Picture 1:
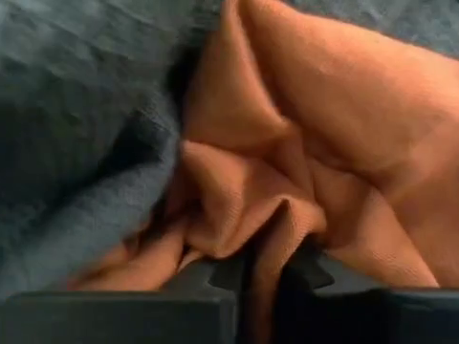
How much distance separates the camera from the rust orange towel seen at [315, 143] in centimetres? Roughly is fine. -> 9 cm
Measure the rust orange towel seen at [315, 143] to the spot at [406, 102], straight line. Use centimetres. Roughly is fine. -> 3 cm
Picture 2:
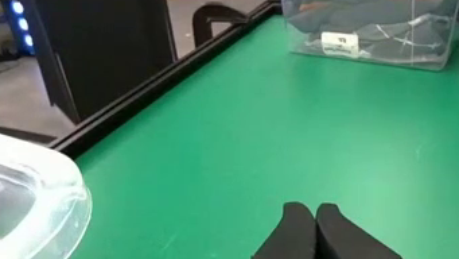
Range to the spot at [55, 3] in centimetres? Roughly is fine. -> 191 cm
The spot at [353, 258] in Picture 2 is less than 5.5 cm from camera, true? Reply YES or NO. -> NO
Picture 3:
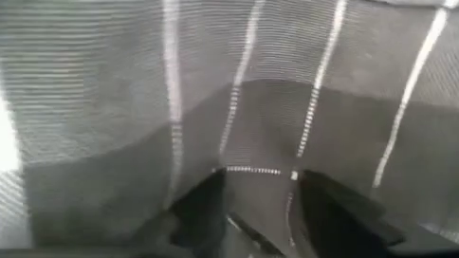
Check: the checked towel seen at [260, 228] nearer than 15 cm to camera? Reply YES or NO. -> YES
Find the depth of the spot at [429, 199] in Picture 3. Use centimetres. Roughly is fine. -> 11 cm
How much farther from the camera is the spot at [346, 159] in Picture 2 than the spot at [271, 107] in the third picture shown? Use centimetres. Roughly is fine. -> 28 cm
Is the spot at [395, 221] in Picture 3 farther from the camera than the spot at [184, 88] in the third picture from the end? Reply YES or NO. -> NO
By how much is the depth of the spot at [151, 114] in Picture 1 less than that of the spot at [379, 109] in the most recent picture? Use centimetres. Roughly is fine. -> 2 cm
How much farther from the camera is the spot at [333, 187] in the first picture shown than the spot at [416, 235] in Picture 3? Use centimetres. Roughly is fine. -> 3 cm
